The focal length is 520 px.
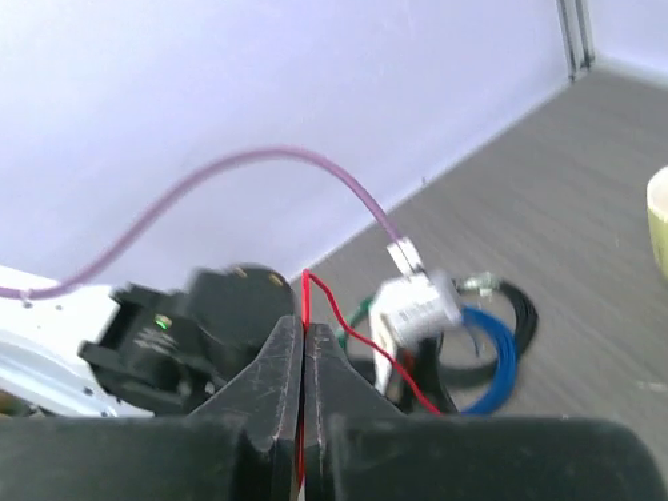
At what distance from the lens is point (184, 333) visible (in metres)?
0.300

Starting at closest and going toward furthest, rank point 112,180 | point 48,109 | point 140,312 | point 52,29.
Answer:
1. point 140,312
2. point 52,29
3. point 48,109
4. point 112,180

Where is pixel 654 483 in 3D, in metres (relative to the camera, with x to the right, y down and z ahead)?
(0.020, 0.015, 0.033)

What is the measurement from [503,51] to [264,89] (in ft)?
1.229

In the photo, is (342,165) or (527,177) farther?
(342,165)

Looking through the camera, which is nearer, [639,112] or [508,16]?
[639,112]

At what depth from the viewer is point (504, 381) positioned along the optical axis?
1.679 ft

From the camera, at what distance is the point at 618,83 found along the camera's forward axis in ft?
2.478

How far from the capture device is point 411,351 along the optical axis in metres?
0.337

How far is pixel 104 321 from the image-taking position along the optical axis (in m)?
0.349

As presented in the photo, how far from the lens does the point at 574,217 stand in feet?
2.059

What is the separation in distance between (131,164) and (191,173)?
8.0 cm

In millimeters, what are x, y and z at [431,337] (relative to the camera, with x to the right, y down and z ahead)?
(69, 62, 370)

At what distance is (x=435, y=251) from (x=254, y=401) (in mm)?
628

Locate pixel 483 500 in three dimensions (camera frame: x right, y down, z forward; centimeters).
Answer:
(0.9, 1.5, 3.1)

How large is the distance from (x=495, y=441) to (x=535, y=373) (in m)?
0.532

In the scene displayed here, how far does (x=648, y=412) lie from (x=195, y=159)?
59.7 centimetres

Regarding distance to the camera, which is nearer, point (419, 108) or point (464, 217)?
point (464, 217)

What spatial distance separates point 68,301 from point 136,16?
1.309 ft

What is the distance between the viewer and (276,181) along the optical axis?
30.78 inches

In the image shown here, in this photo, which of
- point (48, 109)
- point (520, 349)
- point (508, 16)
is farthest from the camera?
point (508, 16)

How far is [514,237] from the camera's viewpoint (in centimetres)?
64.9

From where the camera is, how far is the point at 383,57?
2.448ft
